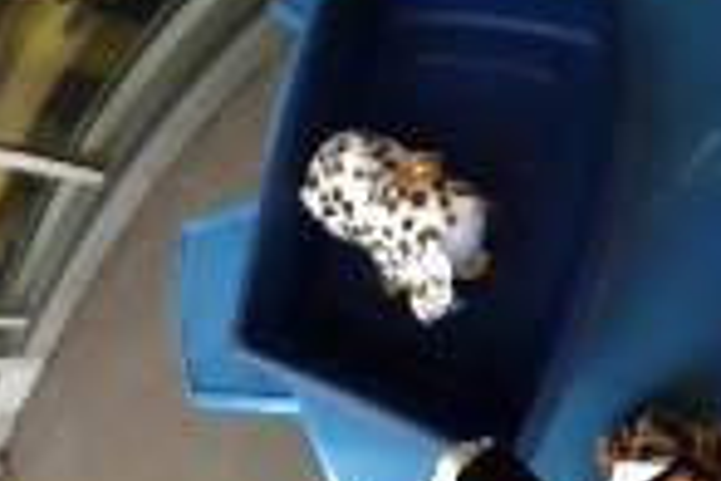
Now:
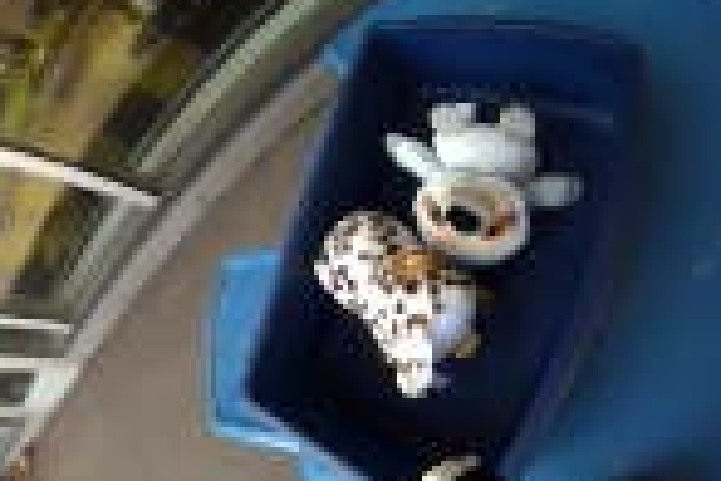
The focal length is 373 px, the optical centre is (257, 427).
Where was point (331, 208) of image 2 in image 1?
[313, 134]
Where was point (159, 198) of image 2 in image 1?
[105, 174]
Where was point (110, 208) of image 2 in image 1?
[56, 192]
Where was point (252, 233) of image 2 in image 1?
[208, 194]
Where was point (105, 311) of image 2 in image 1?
[61, 299]
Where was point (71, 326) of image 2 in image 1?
[28, 319]
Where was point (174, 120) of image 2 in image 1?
[114, 94]
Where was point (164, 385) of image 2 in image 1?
[132, 367]
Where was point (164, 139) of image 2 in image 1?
[105, 115]
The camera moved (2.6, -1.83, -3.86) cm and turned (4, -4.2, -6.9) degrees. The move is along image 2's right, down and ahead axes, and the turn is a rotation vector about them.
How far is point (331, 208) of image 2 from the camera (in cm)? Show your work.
Match in image 1: (313, 134)
Lens distortion: too large to triangulate
Depth ≈ 30.3 cm
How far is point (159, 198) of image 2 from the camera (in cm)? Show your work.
Match in image 1: (105, 174)
Lens distortion: too large to triangulate
Depth ≈ 153.9 cm
